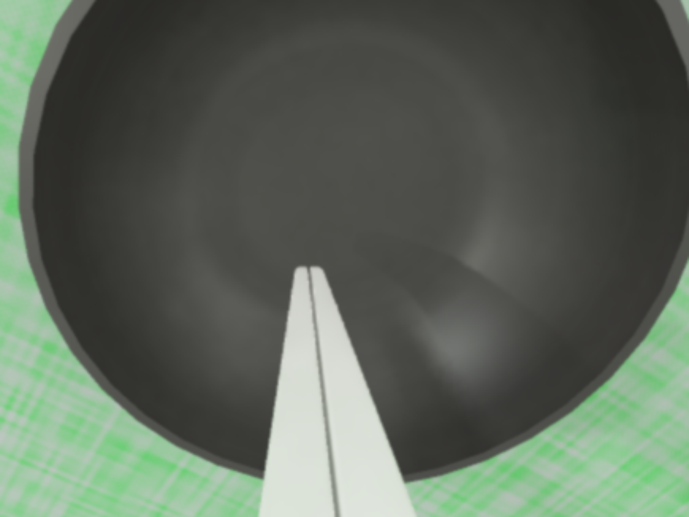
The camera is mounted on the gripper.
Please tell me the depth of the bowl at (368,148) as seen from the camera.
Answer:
13.4 cm
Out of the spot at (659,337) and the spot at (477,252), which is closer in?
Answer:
The spot at (477,252)
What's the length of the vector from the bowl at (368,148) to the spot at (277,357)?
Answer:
6.7 cm
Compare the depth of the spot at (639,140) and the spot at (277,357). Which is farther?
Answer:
The spot at (277,357)
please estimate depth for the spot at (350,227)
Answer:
14.4 cm
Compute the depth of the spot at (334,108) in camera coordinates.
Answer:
12.9 cm
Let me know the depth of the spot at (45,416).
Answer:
16.6 cm
